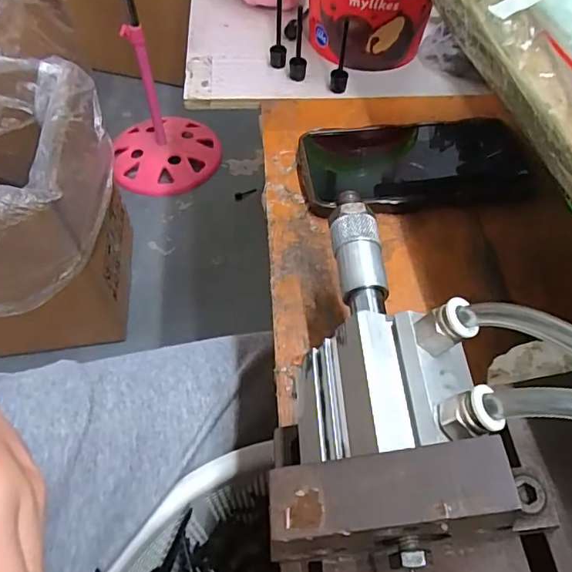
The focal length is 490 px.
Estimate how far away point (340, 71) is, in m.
0.415
